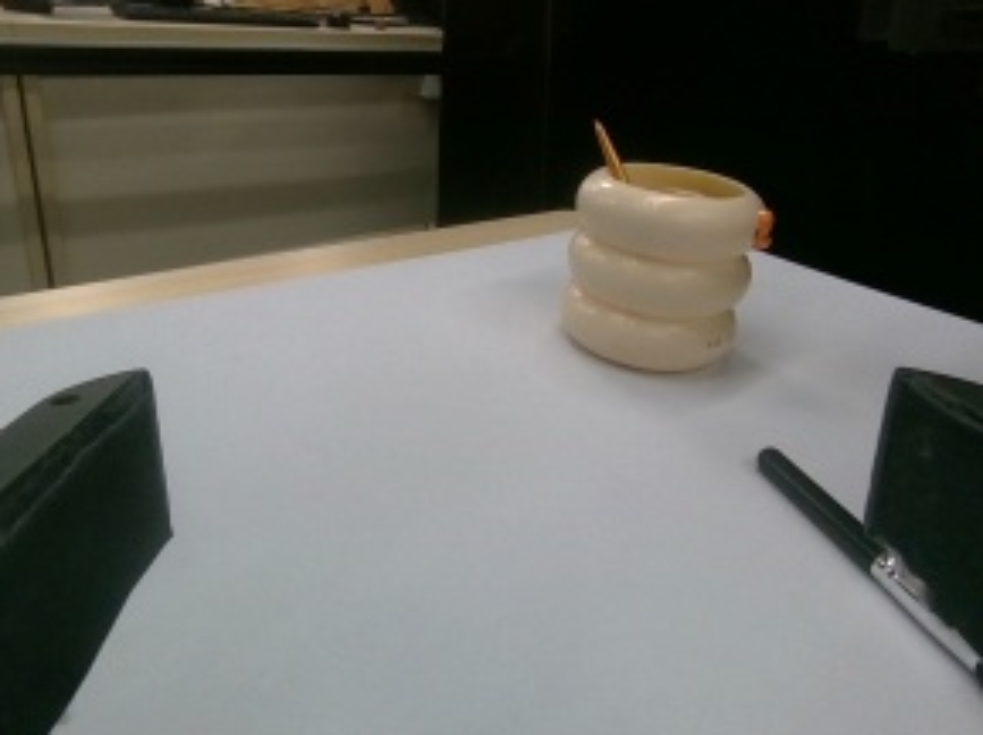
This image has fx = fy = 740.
<question>How far does the camera sit from the cream ribbed holder near (661, 243), in centimetres?</question>
<answer>Close to 37.7 cm.</answer>
<question>teleop here, will the cream ribbed holder near (661, 243) fit between the pads at 20 cm open? Reply YES or NO.</question>
<answer>YES</answer>
